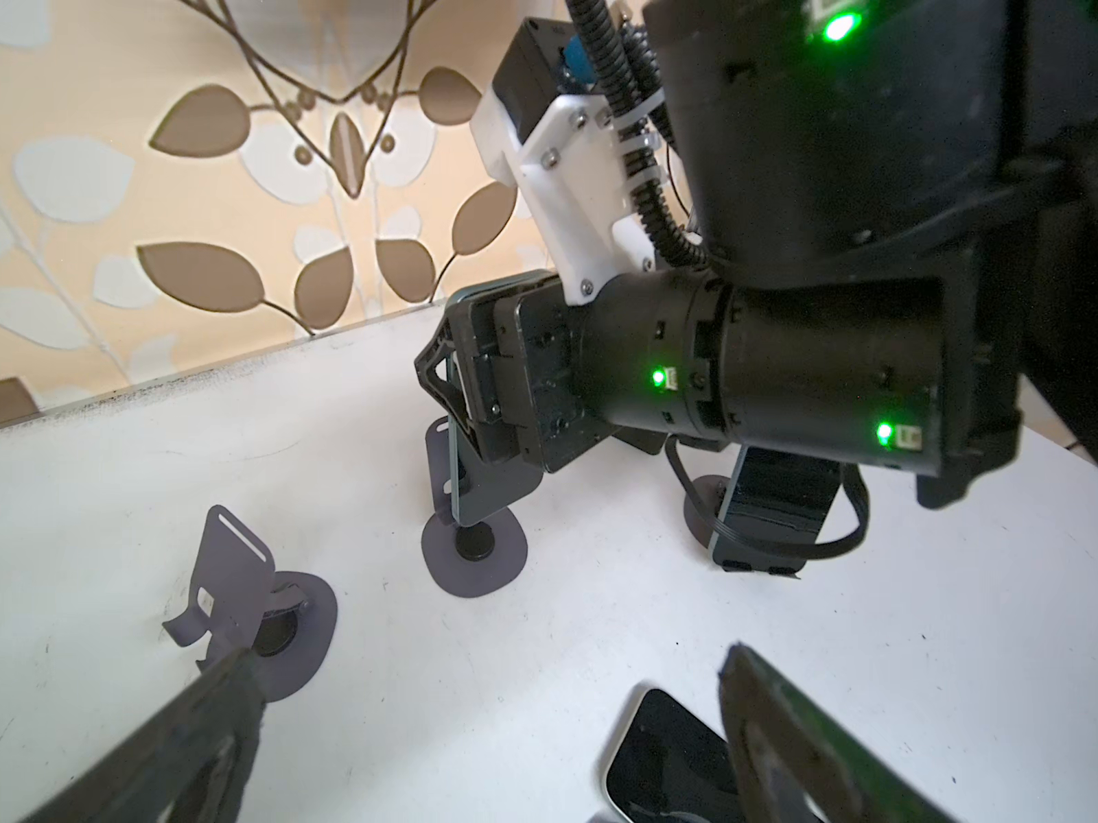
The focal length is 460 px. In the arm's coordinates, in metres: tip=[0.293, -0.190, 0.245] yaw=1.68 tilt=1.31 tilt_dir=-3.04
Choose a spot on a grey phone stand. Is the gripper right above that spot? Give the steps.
Grey phone stand: at (475, 556)
Where the gripper would land: below the picture
Offset right in the picture: about 0.000 m
Offset up in the picture: about 0.163 m
Picture right, in the arm's axes = (cos(yaw), sin(yaw)) = (cos(1.68), sin(1.68)) = (-0.109, 0.994)
Picture up, in the arm's axes = (-sin(yaw), cos(yaw)) = (-0.994, -0.109)
Move = offset right * picture right + offset up * picture up = 0.000 * (-0.109, 0.994) + 0.163 * (-0.994, -0.109) = (-0.162, -0.018) m
Target = tip + move = (0.293, -0.190) + (-0.162, -0.018) = (0.131, -0.208) m
Distance to move = sqrt((-0.162)^2 + (-0.018)^2) = 0.163 m
Lined up (within 0.02 m)? 0.163 >= 0.02, so no
